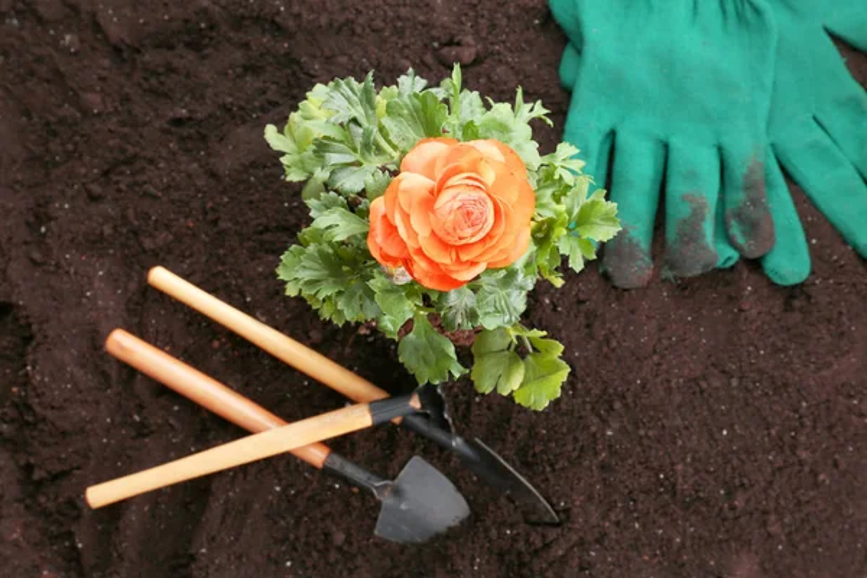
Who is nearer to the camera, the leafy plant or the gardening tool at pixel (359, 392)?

Closer: the leafy plant

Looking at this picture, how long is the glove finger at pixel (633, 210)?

8.8 centimetres, roughly.

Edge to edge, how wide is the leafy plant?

Probably around 17.0 centimetres.

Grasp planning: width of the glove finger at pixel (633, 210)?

2.2 centimetres

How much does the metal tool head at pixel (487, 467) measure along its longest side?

Best guess, 10.2 centimetres.

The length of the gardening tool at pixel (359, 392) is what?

25.9 centimetres.

